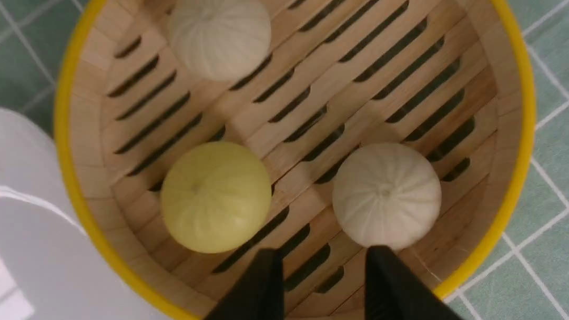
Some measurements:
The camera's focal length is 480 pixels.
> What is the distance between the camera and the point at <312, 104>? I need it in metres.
Its depth is about 0.266 metres.
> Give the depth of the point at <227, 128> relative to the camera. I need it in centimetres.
Roughly 26.8 centimetres from the viewpoint.
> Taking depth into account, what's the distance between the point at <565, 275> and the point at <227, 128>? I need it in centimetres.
Estimated: 20.9 centimetres.
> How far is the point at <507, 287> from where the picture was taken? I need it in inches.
It's about 10.6 inches away.
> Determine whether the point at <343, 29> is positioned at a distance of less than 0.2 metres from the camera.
No
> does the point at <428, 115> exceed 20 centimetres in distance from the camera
Yes
